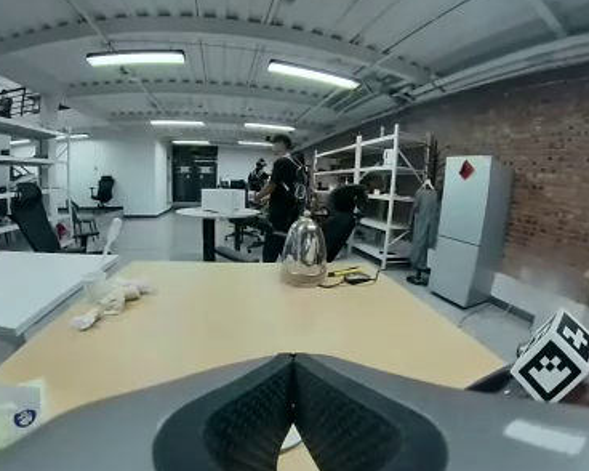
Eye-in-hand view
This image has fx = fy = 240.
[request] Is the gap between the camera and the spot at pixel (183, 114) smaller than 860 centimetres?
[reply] yes
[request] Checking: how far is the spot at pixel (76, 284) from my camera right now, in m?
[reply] 0.585 metres
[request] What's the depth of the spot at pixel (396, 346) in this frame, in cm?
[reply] 46.4 centimetres
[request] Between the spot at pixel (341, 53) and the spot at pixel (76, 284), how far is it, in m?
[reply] 3.102 metres
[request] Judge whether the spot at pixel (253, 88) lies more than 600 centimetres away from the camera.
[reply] no
